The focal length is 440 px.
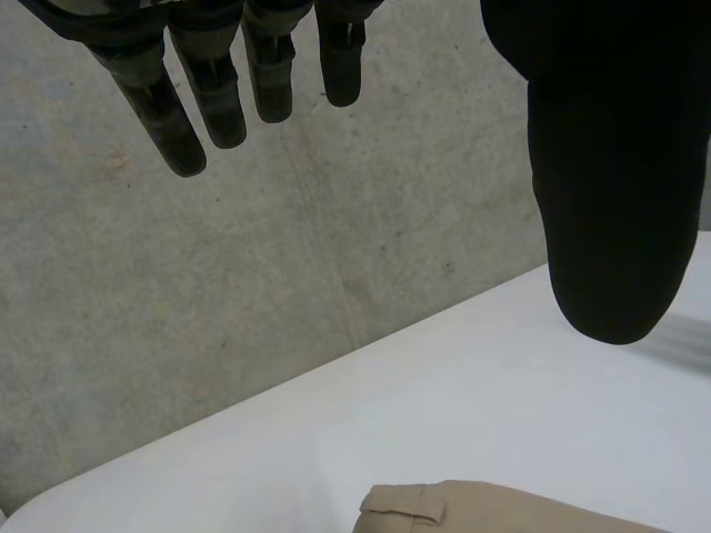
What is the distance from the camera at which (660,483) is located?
13.29 inches

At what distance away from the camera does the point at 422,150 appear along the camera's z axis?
77.3 cm

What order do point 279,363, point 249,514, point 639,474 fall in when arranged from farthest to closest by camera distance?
point 279,363 → point 249,514 → point 639,474

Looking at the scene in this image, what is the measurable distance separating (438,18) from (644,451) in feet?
2.340

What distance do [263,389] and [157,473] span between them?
0.655ft

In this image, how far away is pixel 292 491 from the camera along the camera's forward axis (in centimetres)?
46.5

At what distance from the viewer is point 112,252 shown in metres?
0.627

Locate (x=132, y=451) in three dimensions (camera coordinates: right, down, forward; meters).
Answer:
(-0.344, 0.279, 0.666)

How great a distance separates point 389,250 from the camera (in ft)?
2.546

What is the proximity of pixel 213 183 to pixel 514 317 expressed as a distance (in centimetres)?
51.8

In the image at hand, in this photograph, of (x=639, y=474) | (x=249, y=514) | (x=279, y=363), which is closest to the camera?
(x=639, y=474)

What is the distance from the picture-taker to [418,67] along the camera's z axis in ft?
2.462

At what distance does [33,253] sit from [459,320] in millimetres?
654

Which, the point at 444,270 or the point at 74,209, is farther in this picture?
the point at 444,270

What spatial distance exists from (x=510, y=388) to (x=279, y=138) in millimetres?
493

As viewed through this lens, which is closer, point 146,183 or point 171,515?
point 171,515

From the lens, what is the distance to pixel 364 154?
738mm

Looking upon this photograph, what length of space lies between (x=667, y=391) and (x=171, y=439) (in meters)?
0.653

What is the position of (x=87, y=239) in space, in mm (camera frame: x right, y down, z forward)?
(-382, -44, 614)

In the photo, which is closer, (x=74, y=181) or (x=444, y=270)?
(x=74, y=181)

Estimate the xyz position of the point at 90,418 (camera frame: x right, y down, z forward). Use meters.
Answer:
(-0.397, 0.221, 0.644)

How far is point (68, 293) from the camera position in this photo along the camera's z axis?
2.018 ft

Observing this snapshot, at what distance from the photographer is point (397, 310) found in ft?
2.612
